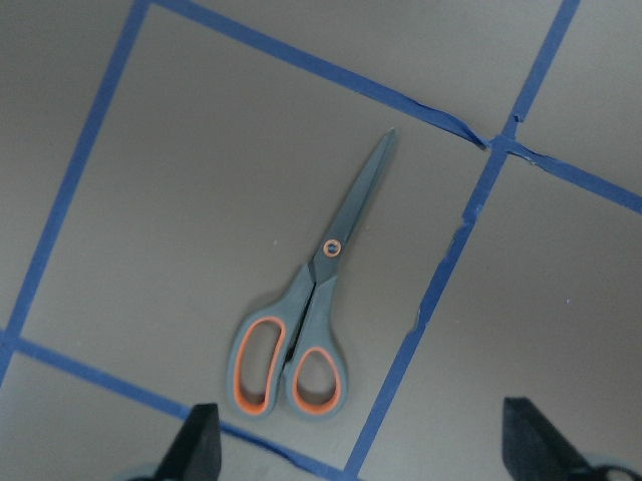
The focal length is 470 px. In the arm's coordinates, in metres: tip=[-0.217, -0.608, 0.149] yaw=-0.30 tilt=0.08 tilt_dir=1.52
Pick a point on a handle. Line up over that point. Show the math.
Handle: at (315, 338)
Going straight down, the gripper lands at: (348, 324)
Gap right in the image ~ -0.021 m
Gap up in the image ~ -0.007 m
Image right, in the arm's axes = (cos(yaw), sin(yaw)) = (cos(-0.30), sin(-0.30)) = (0.955, -0.296)
Image up, in the arm's axes = (-sin(yaw), cos(yaw)) = (0.296, 0.955)
Move = gap right * image right + gap up * image up = -0.021 * (0.955, -0.296) + (-0.007) * (0.296, 0.955) = (-0.022, 0.000) m
New position = tip + move = (-0.217, -0.608) + (-0.022, 0.000) = (-0.239, -0.608) m
Distance to move = sqrt((-0.022)**2 + 0.000**2) = 0.022 m
Already lined up (within 0.02 m)? 0.022 >= 0.02, so no
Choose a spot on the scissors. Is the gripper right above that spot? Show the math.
Scissors: at (299, 315)
Going straight down, the gripper lands at: (348, 324)
Gap right in the image ~ -0.031 m
Gap up in the image ~ 0.008 m
Image right, in the arm's axes = (cos(yaw), sin(yaw)) = (cos(-0.30), sin(-0.30)) = (0.955, -0.296)
Image up, in the arm's axes = (-sin(yaw), cos(yaw)) = (0.296, 0.955)
Move = gap right * image right + gap up * image up = -0.031 * (0.955, -0.296) + 0.008 * (0.296, 0.955) = (-0.027, 0.017) m
New position = tip + move = (-0.217, -0.608) + (-0.027, 0.017) = (-0.244, -0.591) m
Distance to move = sqrt((-0.027)**2 + 0.017**2) = 0.032 m
Lined up (within 0.02 m)? 0.032 >= 0.02, so no
